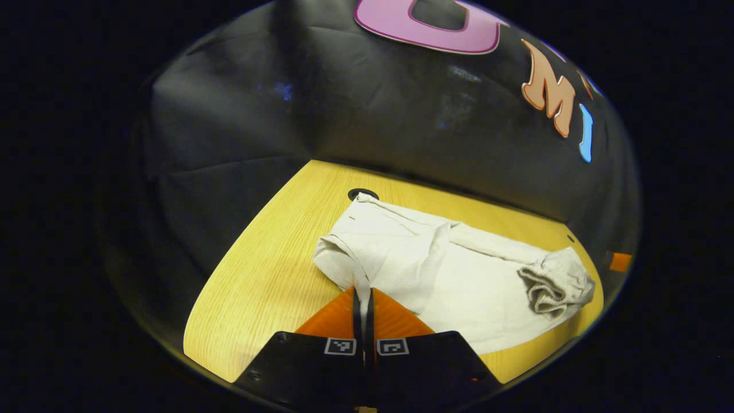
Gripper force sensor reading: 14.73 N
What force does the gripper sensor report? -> The gripper sensor reports a force of 14.73 N.
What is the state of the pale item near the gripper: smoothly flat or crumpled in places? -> It is crumpled in places, with a bunched-up section at its right end.
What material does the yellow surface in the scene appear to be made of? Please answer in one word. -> Wood
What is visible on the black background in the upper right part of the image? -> Colourful letters are visible there.
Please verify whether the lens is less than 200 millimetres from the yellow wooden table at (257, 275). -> Yes.
